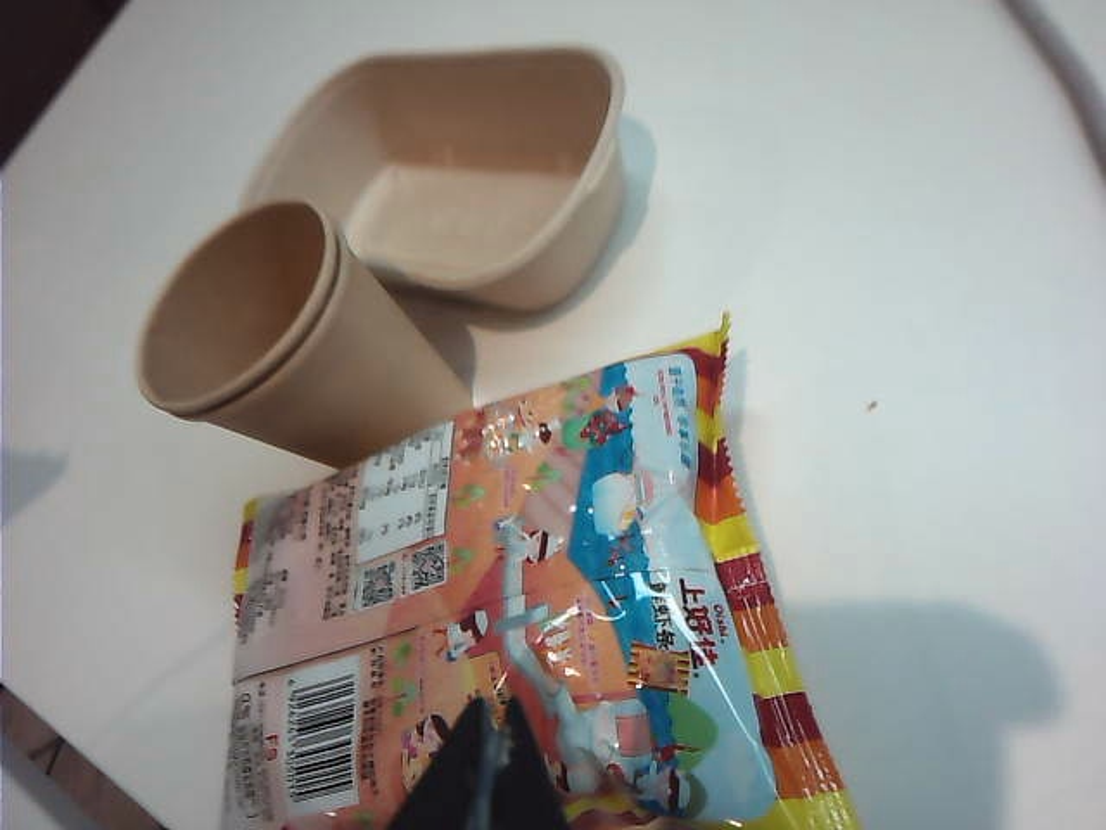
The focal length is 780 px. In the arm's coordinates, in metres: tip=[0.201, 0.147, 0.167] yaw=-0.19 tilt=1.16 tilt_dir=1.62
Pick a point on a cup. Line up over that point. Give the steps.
Cup: pixel (343, 381)
Where the gripper would land: (733, 800)
Error right in the image ≈ -0.103 m
Error up in the image ≈ 0.115 m
Image right, in the arm's axes = (cos(yaw), sin(yaw)) = (cos(-0.19), sin(-0.19)) = (0.982, -0.189)
Image up, in the arm's axes = (-sin(yaw), cos(yaw)) = (0.189, 0.982)
Move = error right × image right + error up × image up = -0.103 × (0.982, -0.189) + 0.115 × (0.189, 0.982) = (-0.079, 0.132) m
Goal = tip + move = (0.201, 0.147) + (-0.079, 0.132) = (0.122, 0.279) m
Length of the move = √((-0.079)² + 0.132²) = 0.154 m
Lined up before the move (within 0.02 m)? 0.154 ≥ 0.02, so no
